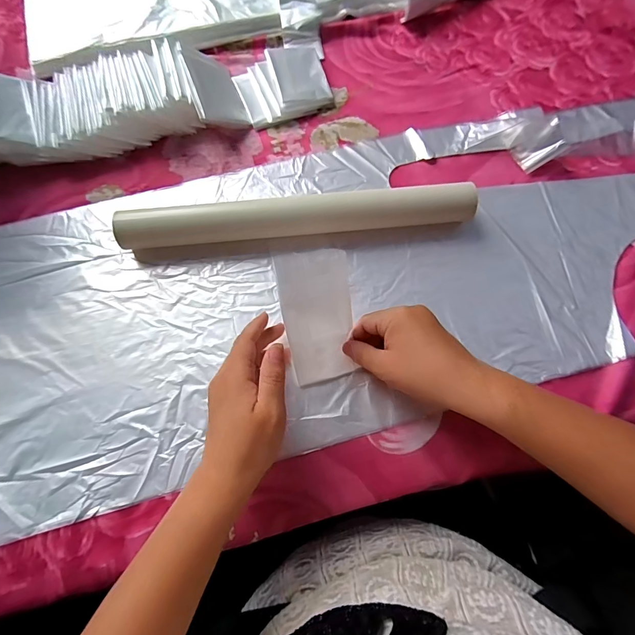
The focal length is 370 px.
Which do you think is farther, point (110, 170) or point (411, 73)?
point (411, 73)

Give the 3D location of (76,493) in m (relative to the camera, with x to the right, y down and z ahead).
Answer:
(-0.210, 0.153, 0.324)

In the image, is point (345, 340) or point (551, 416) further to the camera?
point (345, 340)

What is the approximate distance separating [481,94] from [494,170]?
0.361ft

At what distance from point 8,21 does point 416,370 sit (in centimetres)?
65.7

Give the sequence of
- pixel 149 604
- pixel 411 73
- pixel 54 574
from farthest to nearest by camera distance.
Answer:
pixel 411 73, pixel 54 574, pixel 149 604

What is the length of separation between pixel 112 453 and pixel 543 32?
699 millimetres

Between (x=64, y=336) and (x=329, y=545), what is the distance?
0.33 meters

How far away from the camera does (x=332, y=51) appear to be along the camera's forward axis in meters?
0.47

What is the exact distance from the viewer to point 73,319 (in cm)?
36.7

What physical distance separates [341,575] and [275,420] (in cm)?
15.6

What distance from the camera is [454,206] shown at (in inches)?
14.69

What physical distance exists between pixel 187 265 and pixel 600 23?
60.0 centimetres

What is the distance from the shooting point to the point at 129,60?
0.41 m

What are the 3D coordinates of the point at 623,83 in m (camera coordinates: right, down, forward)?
(0.370, -0.283, 0.448)

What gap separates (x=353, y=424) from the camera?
345 mm

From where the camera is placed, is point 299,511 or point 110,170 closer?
point 299,511

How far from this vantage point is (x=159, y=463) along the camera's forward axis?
33.2cm

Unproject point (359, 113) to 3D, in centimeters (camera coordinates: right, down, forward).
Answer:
(5.1, -24.6, 44.5)

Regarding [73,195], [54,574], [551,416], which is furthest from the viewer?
[73,195]

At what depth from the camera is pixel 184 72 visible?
15.92 inches

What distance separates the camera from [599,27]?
0.47 m

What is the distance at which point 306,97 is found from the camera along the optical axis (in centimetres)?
43.2
